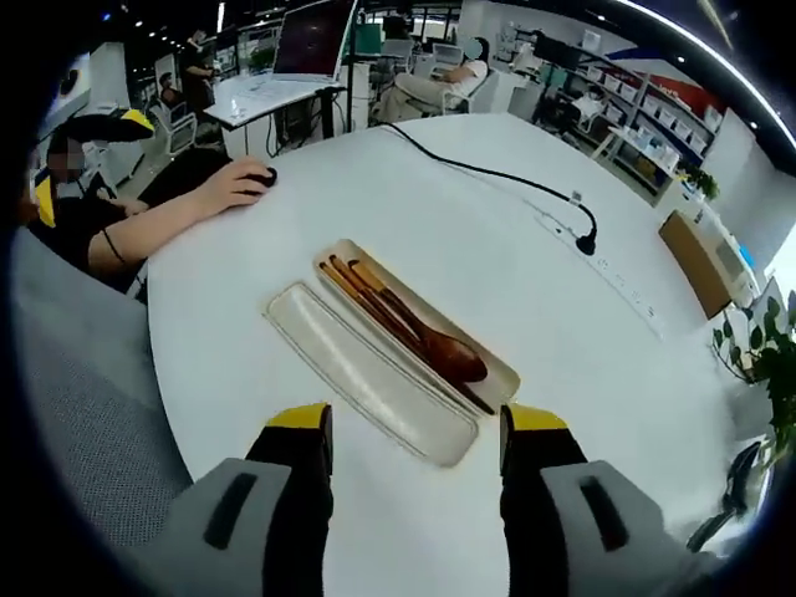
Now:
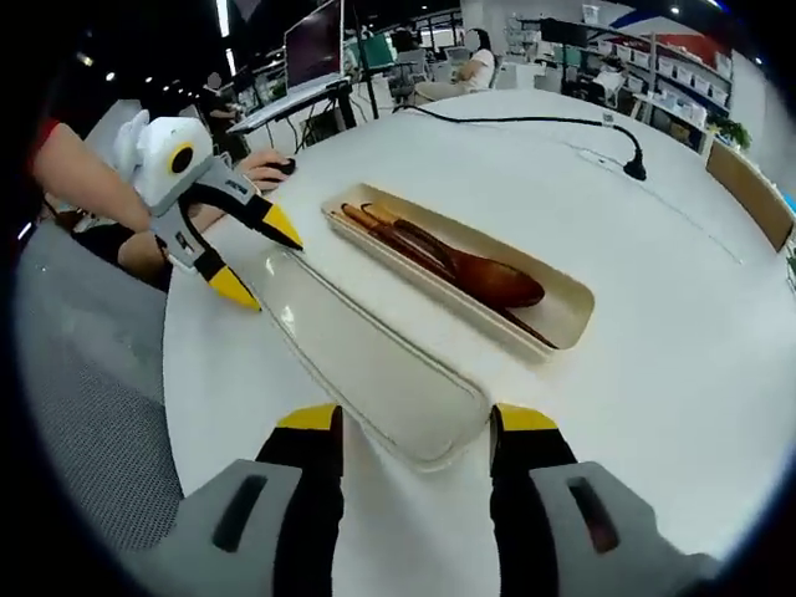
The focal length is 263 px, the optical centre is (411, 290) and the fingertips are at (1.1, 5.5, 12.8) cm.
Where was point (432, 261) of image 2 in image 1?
[407, 332]
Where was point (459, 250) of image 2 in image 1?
[430, 327]
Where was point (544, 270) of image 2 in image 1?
[489, 356]
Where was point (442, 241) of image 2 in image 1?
[416, 316]
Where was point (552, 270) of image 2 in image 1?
[495, 358]
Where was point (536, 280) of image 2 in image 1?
[483, 361]
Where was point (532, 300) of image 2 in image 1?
[478, 377]
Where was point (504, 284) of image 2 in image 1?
[459, 361]
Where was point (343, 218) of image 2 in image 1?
[332, 273]
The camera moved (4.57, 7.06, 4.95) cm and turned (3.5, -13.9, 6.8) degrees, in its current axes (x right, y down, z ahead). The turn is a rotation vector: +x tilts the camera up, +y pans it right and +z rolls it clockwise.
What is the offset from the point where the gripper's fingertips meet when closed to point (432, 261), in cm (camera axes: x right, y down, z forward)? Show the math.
In image 1: (407, 332)
Lens distortion: small
Without the rotation = (407, 332) rotated by (-3.5, 13.9, -6.8) degrees = (478, 346)
Parallax in y = 346 - 261 = 85 px
Pixels from centre = 346 - 290 = 56 px
Depth = (focal length * move down - pixels from centre * move ahead) / parallax = (263 * 7.06 - 56 * 4.95) / 85 = (1856.78 - 277.2) / 85 = 1579.58 / 85 = 18.6 cm
Right of the camera = (x - centre x) * depth / focal length = (432 - 411) * 18.6 / 263 = 1.5 cm
Down from the camera = (y - centre y) * depth / focal length = (261 - 290) * 18.6 / 263 = -2.1 cm
Offset = (right, down, depth) - fingertips = (1.5, -2.1, 18.6) - (1.1, 5.5, 12.8) = (0.4, -7.6, 5.8) cm
Between the fingers? no
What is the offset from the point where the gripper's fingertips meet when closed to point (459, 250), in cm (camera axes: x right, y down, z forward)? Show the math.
In image 1: (430, 327)
Lens distortion: small
Without the rotation = (430, 327) rotated by (-3.5, 13.9, -6.8) degrees = (503, 339)
Parallax in y = 339 - 250 = 89 px
Pixels from centre = 339 - 290 = 49 px
Depth = (focal length * move down - pixels from centre * move ahead) / parallax = (263 * 7.06 - 49 * 4.95) / 89 = (1856.78 - 242.55) / 89 = 1614.23 / 89 = 18.1 cm
Right of the camera = (x - centre x) * depth / focal length = (459 - 411) * 18.1 / 263 = 3.3 cm
Down from the camera = (y - centre y) * depth / focal length = (250 - 290) * 18.1 / 263 = -2.8 cm
Offset = (right, down, depth) - fingertips = (3.3, -2.8, 18.1) - (1.1, 5.5, 12.8) = (2.2, -8.3, 5.3) cm
Between the fingers? no
